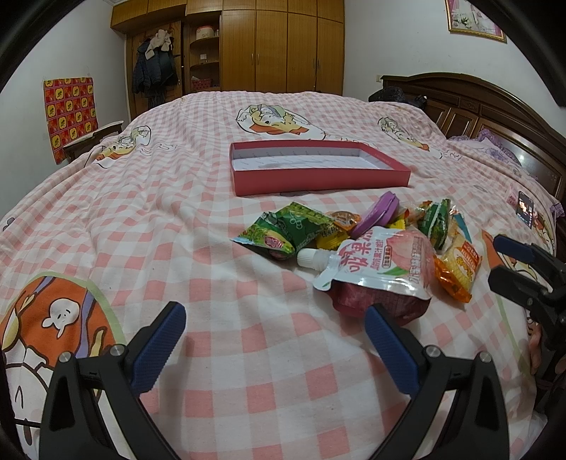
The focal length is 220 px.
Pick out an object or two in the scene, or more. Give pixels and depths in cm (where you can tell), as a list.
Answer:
- small table (92, 140)
- purple tin (377, 214): 16.6 cm
- phone (524, 208)
- peach drink pouch (379, 265): 11.9 cm
- empty red box (318, 170): 25.8 cm

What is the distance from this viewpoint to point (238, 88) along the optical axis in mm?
2141

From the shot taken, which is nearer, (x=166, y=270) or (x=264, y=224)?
(x=166, y=270)

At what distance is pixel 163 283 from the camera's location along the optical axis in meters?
0.141

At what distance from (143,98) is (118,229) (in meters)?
3.416

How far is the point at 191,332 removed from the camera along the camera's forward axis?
120mm

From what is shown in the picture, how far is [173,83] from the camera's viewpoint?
214.9 cm

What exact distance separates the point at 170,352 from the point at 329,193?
242mm

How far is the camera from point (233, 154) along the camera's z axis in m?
0.383

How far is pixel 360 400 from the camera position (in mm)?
87

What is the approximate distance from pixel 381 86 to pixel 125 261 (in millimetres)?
2578

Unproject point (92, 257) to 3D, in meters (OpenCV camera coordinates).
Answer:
(-0.179, 0.016, 0.159)

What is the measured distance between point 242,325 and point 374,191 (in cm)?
24.4

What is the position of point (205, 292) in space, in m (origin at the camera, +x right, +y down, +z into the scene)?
(-0.046, 0.035, 0.141)

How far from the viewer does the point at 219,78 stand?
2.060m

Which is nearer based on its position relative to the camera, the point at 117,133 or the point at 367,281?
the point at 367,281

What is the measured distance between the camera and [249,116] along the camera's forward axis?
2.022ft
